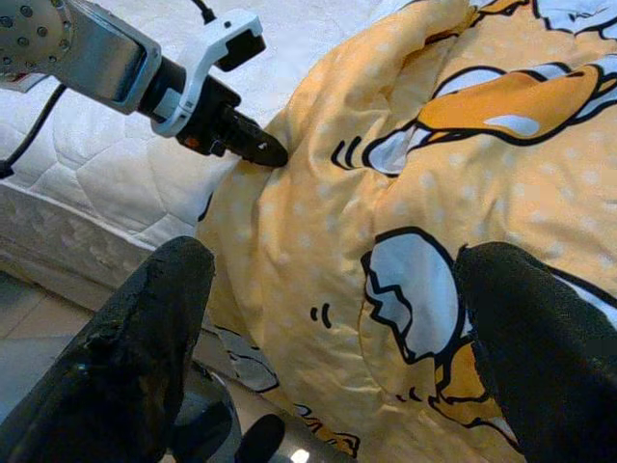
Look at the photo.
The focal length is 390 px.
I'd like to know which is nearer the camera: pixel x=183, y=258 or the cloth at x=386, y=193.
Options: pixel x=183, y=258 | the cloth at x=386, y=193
pixel x=183, y=258
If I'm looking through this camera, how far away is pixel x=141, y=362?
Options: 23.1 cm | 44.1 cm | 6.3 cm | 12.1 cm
6.3 cm
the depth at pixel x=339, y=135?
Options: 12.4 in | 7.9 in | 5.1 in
12.4 in
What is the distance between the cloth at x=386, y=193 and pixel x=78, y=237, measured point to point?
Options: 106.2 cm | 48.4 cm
48.4 cm
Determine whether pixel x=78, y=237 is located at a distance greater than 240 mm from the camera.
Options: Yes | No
Yes
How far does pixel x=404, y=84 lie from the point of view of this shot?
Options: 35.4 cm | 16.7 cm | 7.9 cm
35.4 cm
